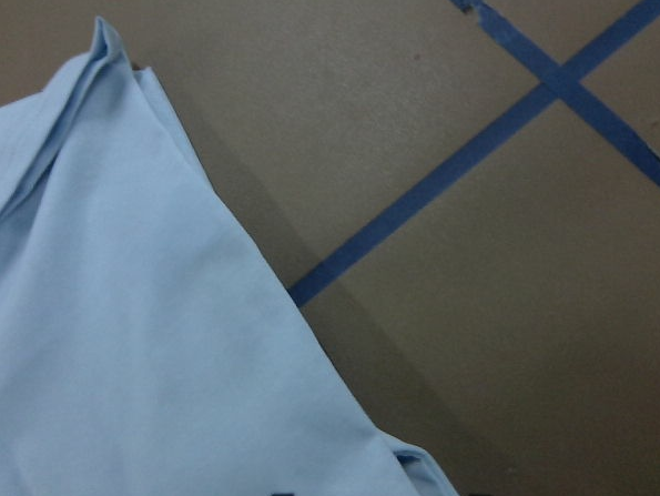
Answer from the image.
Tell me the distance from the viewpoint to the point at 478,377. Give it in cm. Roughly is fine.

19

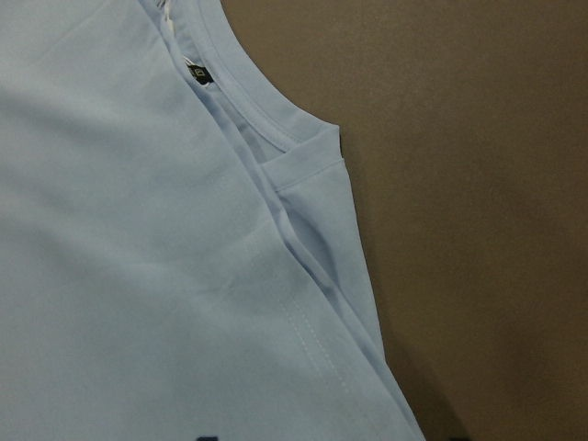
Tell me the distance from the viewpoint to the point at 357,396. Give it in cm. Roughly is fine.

18

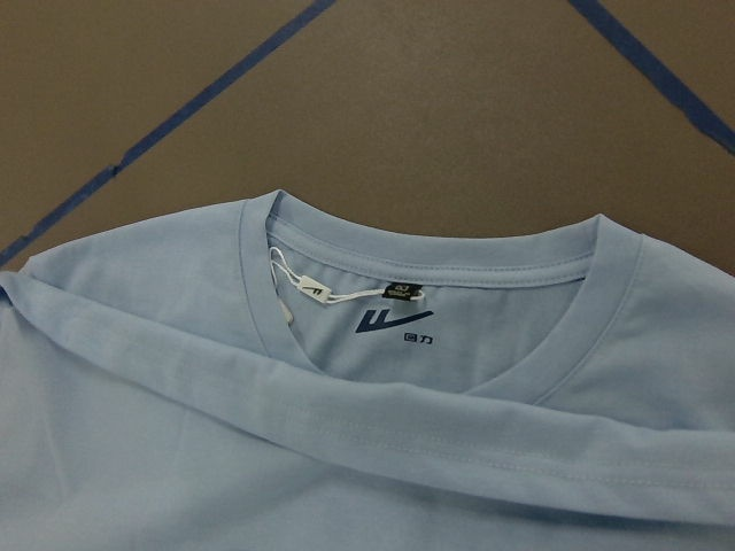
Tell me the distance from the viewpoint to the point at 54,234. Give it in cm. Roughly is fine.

34

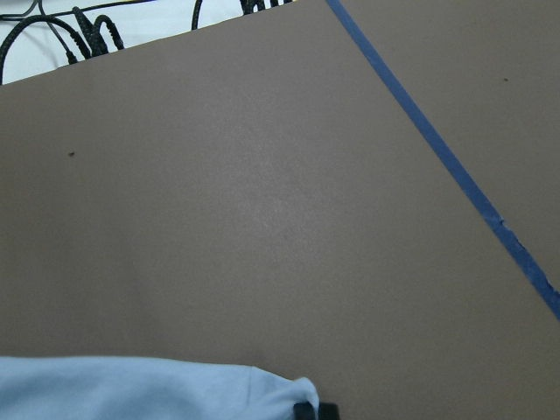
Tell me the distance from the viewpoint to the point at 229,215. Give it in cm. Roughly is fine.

23

